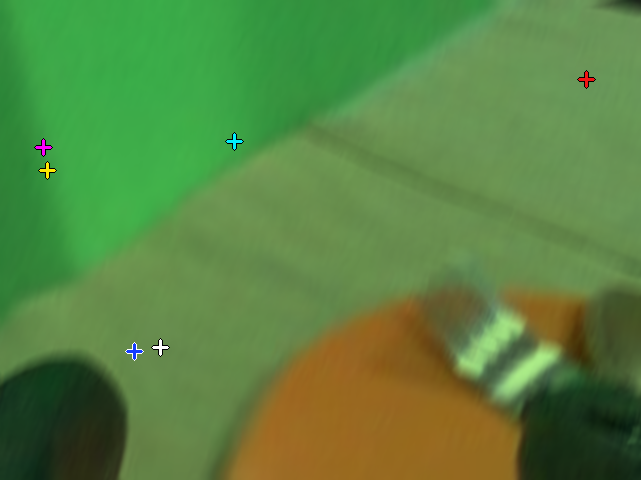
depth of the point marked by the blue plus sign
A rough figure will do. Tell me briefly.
It's 29 cm away.

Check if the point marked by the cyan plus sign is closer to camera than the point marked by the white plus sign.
no

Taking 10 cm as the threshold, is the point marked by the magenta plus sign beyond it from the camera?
yes

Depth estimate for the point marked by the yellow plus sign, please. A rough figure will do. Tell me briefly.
Somewhere near 30 cm.

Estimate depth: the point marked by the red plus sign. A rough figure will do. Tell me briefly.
The point marked by the red plus sign sits about 45 cm away.

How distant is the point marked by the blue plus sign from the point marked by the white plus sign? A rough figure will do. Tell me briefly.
The distance is about 1 cm.

